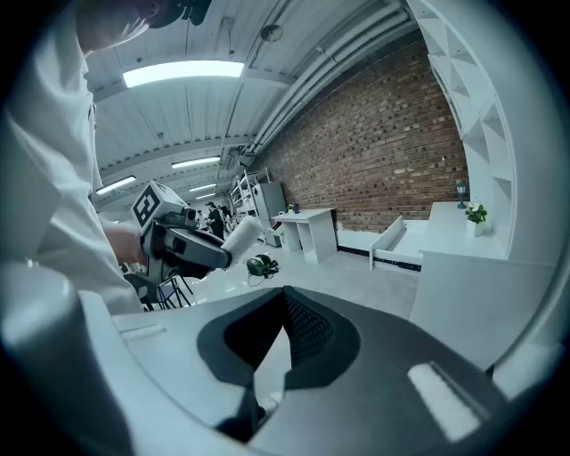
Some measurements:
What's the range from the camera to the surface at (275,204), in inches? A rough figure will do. 119in.
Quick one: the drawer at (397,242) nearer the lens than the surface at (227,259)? No.
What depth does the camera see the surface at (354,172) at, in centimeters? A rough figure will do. 161cm.
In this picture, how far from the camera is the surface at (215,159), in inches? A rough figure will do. 123in.
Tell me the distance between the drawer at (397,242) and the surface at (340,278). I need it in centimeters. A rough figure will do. 93cm.
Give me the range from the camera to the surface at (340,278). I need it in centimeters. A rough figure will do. 148cm.
